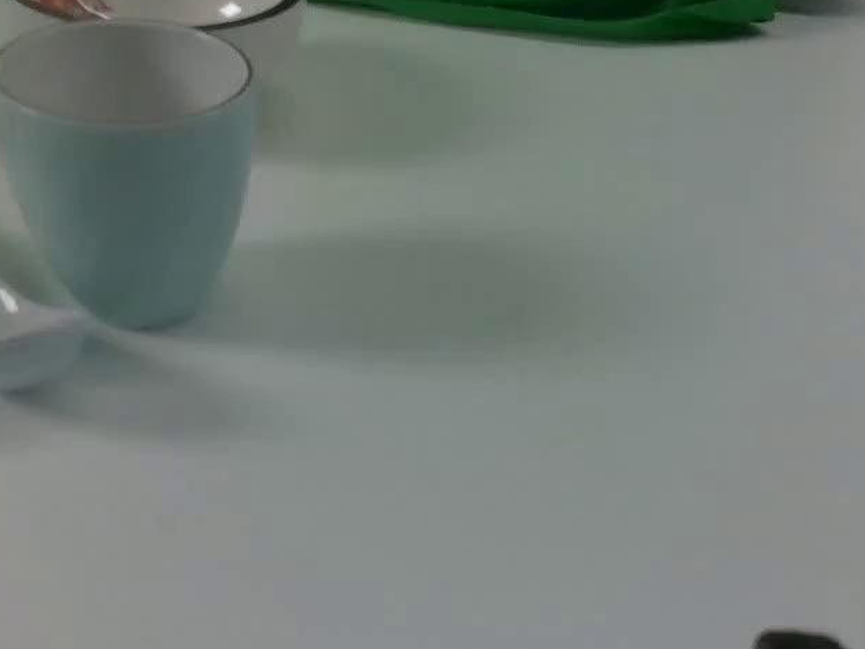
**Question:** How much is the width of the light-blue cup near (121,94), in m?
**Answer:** 0.066 m

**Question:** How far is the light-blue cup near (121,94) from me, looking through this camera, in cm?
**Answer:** 38.8 cm

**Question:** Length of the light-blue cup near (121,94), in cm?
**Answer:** 9.3 cm

